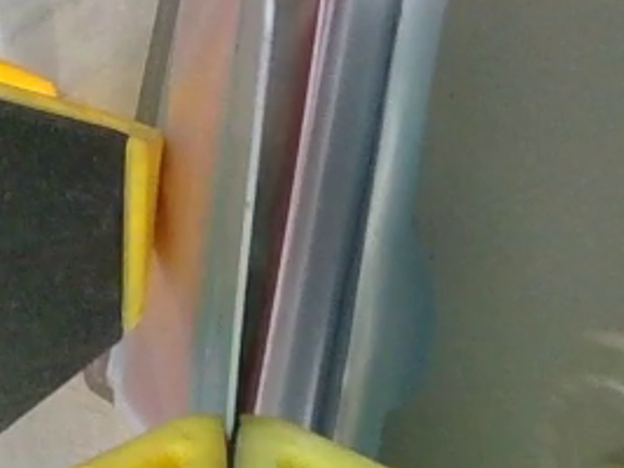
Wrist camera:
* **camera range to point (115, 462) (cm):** 8.1
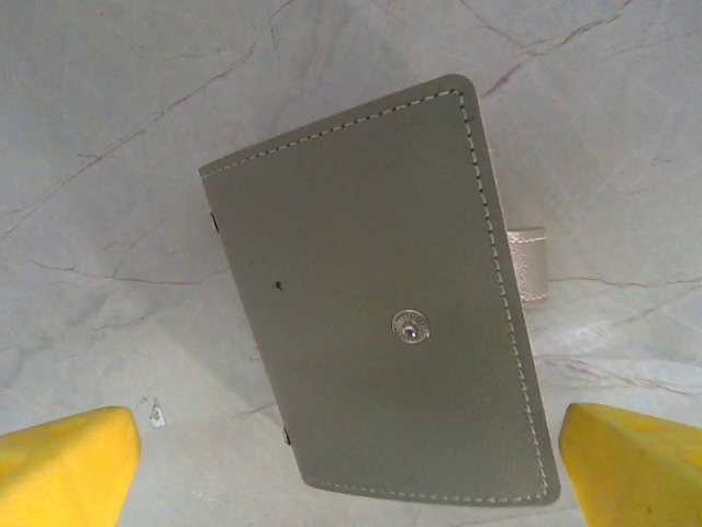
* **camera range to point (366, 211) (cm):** 10.2
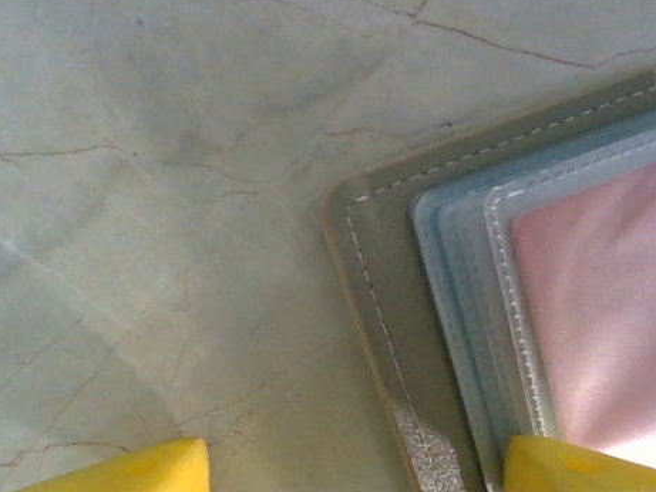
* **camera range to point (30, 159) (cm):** 8.0
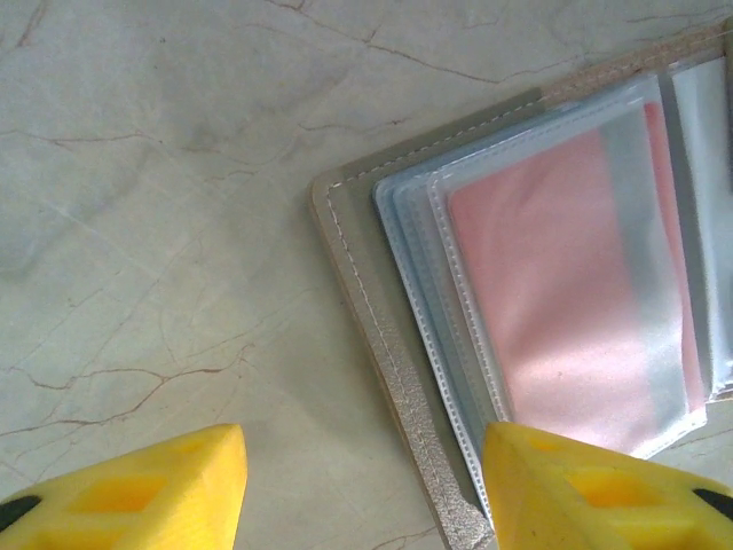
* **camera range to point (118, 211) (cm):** 8.7
